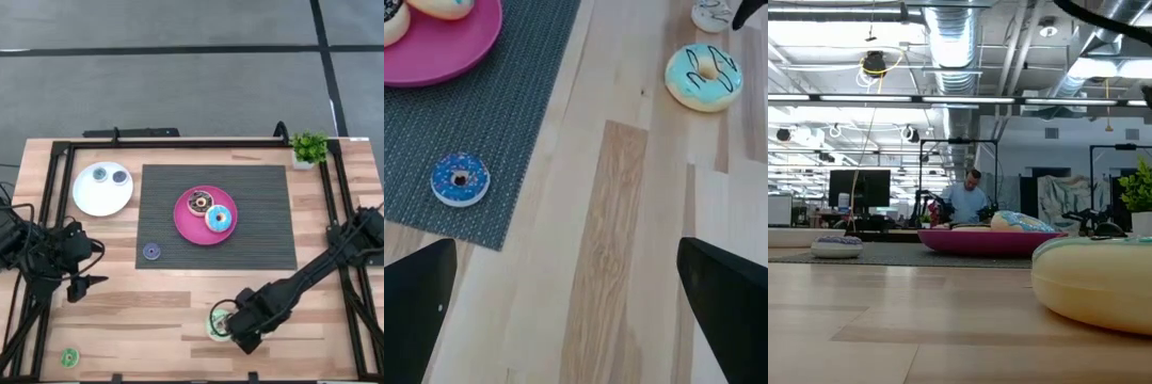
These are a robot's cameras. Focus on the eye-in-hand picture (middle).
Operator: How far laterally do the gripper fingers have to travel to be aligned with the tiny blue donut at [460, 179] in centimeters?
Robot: Something like 8.0 cm left.
